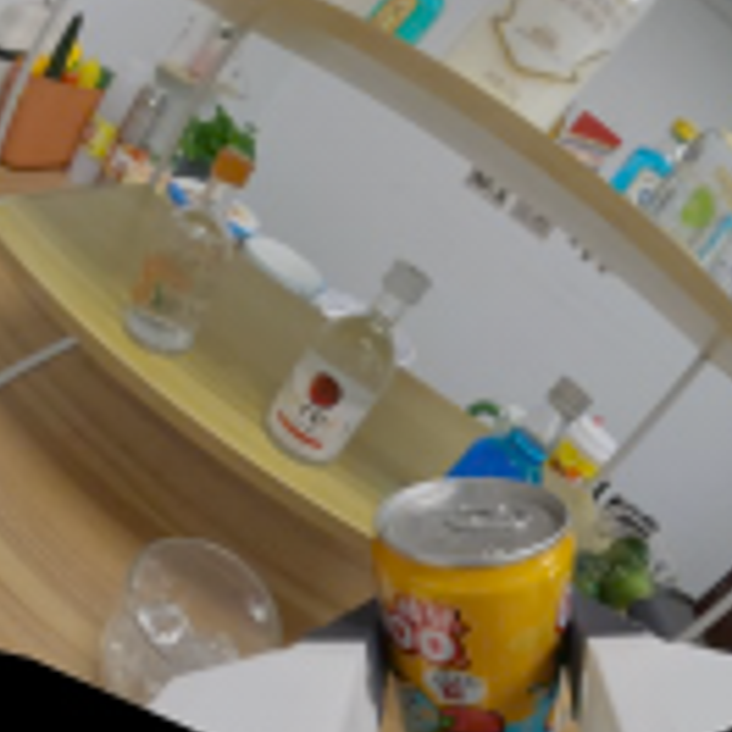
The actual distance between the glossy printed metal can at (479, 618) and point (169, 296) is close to 18.2 cm.
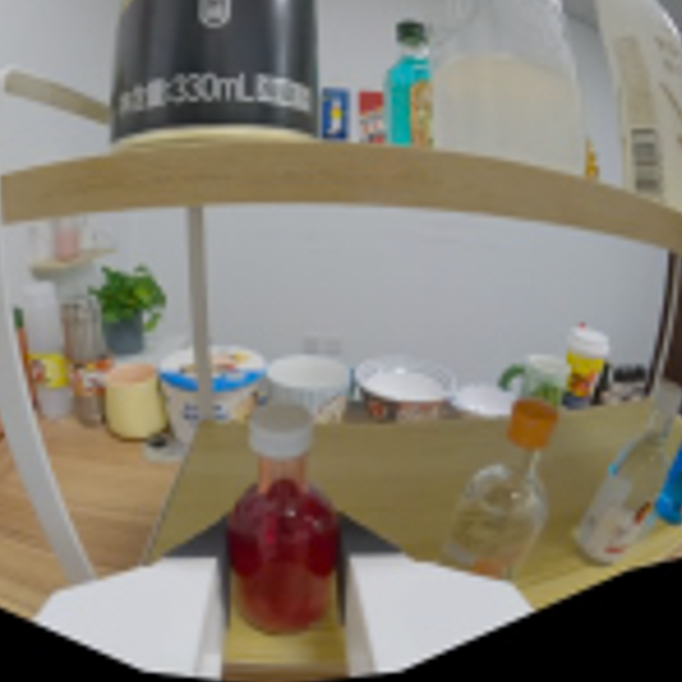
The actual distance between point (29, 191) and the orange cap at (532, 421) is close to 15.0 cm.
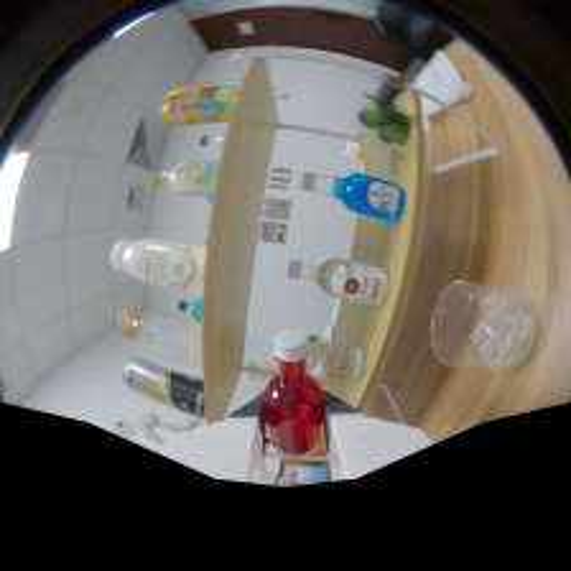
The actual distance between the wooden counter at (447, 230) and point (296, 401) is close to 37.1 cm.
